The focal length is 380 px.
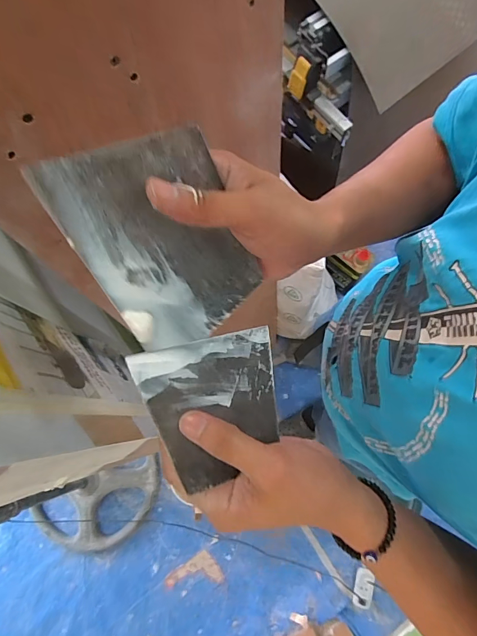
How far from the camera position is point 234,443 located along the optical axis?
239mm

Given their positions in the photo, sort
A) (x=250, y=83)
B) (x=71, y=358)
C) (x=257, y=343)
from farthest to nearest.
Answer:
(x=71, y=358) → (x=250, y=83) → (x=257, y=343)

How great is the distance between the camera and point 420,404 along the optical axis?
11.35 inches

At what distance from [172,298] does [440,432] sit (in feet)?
0.69

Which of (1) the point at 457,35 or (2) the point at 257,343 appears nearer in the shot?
(2) the point at 257,343

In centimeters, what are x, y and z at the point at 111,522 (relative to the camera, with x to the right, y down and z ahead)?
(-44.8, 73.2, 133.7)

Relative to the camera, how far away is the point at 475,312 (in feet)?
0.81

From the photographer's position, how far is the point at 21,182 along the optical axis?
329 mm

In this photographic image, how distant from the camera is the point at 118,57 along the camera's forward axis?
30.3 cm

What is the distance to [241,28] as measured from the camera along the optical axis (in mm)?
349

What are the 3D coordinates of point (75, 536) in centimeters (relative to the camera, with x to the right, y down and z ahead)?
(-56.7, 76.7, 131.2)

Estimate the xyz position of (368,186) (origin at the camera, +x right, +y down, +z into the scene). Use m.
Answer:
(0.107, -0.106, 0.316)

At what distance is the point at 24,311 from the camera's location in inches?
19.02

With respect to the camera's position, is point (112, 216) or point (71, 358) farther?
point (71, 358)

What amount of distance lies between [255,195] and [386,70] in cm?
69.0

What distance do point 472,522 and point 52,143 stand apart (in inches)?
16.57

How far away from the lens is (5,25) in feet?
0.80

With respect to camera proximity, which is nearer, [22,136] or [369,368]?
[22,136]

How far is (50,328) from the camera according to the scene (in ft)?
1.78

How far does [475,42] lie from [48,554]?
6.184 feet

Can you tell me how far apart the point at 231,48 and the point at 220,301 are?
0.25 metres

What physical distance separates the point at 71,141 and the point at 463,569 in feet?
1.57

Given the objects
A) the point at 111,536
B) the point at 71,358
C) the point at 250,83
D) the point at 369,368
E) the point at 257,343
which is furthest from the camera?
the point at 111,536
